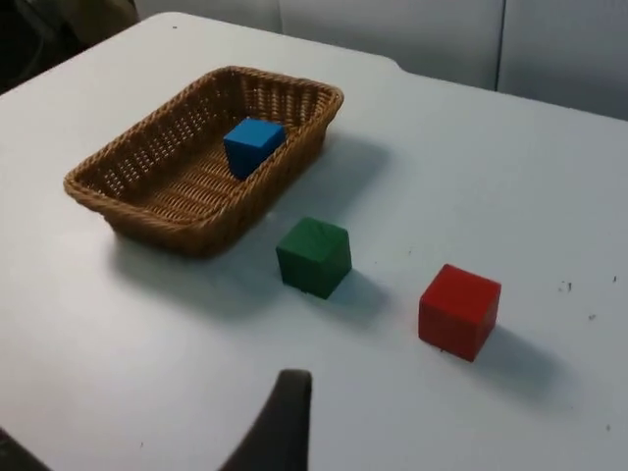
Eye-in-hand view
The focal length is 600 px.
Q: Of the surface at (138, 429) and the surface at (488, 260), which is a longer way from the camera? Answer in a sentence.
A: The surface at (488, 260) is the more distant one.
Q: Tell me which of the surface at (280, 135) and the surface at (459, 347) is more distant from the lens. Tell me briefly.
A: The surface at (280, 135), I'd say.
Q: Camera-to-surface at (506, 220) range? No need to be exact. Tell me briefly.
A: 61 cm.
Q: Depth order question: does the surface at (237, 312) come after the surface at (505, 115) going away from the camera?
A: no
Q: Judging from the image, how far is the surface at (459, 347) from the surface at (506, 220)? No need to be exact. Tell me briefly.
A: ~18 cm
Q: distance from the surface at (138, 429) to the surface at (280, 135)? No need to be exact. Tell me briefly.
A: Straight line: 34 cm.
